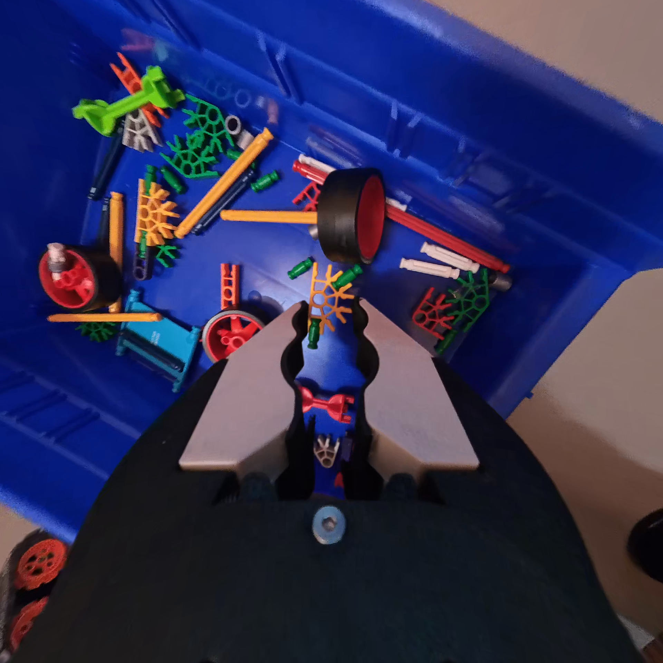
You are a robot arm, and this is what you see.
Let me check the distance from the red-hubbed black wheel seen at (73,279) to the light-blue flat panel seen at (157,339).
59 millimeters
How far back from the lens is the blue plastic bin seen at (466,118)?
Depth: 76 millimeters.
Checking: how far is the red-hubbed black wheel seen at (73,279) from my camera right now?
176 millimeters or so.
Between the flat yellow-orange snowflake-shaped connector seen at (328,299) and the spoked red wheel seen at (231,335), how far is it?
Just about 64 millimeters.
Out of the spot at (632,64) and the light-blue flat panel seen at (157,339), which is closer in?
The spot at (632,64) is nearer.
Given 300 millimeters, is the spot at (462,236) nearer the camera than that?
Yes.
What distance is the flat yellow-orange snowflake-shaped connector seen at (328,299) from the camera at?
Maybe 164 millimeters.
